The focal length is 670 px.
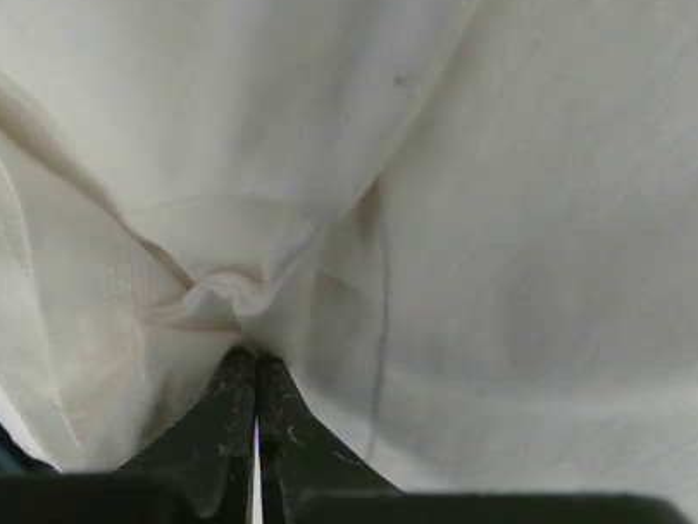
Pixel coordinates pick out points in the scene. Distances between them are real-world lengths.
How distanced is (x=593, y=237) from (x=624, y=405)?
0.03 meters

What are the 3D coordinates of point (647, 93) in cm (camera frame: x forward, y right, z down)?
(8.7, 3.6, -2.0)

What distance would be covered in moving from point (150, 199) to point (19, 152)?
37 millimetres

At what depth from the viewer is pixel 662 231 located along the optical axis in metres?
0.10

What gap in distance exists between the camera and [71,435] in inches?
6.76

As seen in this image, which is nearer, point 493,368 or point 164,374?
point 493,368

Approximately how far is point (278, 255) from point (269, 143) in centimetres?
2.3

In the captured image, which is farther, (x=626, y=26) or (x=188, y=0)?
(x=188, y=0)

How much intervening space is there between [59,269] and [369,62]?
9.2 centimetres

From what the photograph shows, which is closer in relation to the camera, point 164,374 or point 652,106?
point 652,106

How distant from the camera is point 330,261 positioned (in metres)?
0.13

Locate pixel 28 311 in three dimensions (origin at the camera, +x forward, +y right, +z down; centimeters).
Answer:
(15.8, -7.9, 1.2)

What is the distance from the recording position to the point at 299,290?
0.13 metres

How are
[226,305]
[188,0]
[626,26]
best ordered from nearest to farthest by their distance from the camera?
[626,26] < [188,0] < [226,305]

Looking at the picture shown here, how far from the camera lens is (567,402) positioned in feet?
0.39

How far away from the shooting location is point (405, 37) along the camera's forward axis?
0.315 ft

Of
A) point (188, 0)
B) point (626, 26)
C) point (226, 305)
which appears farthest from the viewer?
point (226, 305)

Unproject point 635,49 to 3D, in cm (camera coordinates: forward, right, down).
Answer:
(8.5, 3.4, -2.5)

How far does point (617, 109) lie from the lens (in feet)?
0.29

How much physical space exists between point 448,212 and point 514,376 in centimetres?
3.3

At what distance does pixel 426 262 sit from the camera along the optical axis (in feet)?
0.38

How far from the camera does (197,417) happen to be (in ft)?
0.33

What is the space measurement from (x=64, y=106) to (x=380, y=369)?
8.6 cm
